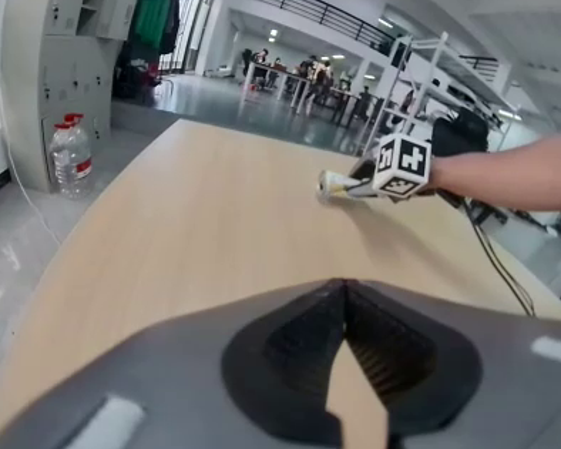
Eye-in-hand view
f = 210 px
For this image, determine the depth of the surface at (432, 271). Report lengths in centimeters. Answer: The surface at (432, 271) sits about 37.1 cm away.
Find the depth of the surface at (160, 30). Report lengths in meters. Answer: That's 1.747 m.
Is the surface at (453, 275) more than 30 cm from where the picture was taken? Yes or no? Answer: Yes.
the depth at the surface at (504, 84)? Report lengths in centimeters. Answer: The surface at (504, 84) sits about 160.5 cm away.
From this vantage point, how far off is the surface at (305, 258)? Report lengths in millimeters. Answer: That's 362 mm.
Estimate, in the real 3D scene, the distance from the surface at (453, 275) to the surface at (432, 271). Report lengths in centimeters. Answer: It's about 5.8 cm.
